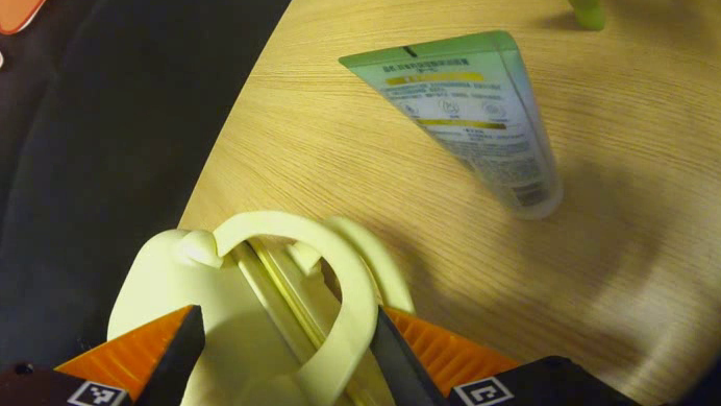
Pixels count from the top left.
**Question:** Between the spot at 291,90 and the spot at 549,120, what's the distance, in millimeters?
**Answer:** Somewhere around 386mm.

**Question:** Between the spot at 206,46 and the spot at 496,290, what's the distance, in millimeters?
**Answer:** Somewhere around 592mm.

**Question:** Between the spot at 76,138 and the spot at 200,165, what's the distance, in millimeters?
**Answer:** Somewhere around 250mm.

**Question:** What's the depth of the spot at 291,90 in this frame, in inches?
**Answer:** About 19in from the camera.

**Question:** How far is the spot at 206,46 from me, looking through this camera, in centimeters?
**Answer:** The camera is 48cm from the spot at 206,46.

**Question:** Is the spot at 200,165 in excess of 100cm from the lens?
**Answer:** No

